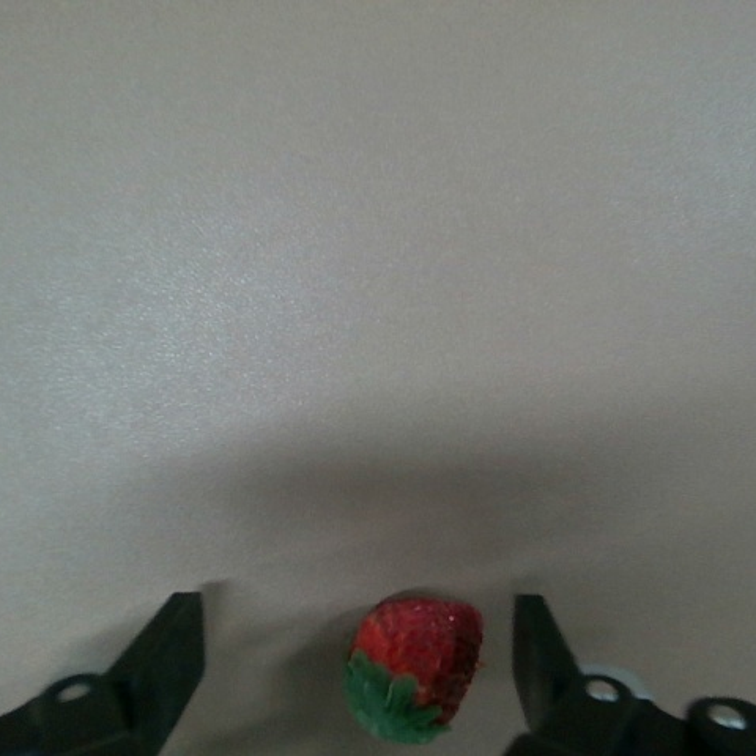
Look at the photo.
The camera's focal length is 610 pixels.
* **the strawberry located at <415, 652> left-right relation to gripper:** right
